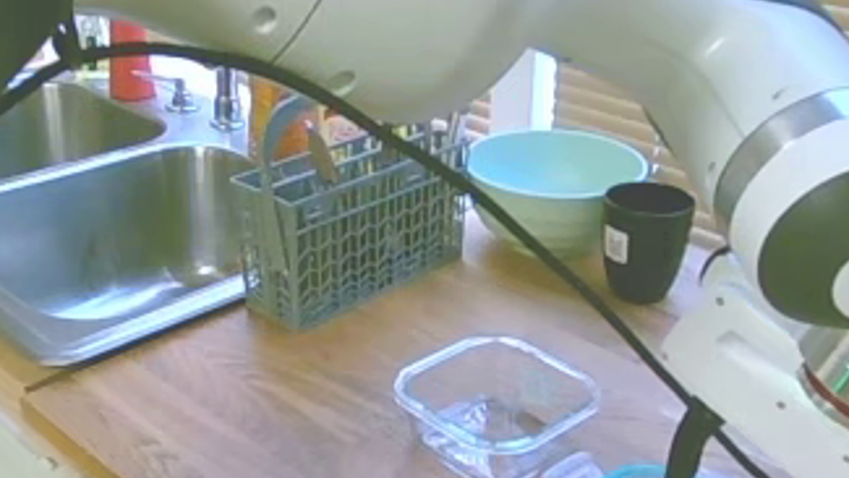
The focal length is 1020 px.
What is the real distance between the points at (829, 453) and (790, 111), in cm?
21.3
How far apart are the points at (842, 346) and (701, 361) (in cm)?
10.4
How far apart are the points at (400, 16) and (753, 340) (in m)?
0.348
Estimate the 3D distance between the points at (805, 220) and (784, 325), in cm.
16.0
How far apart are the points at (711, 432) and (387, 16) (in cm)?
40.0
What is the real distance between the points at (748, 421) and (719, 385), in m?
0.026
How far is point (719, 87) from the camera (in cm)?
45.0
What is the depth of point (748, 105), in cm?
43.2
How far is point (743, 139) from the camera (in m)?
0.427
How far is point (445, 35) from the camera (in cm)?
29.4
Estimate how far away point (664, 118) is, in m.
0.483
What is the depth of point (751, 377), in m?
0.566
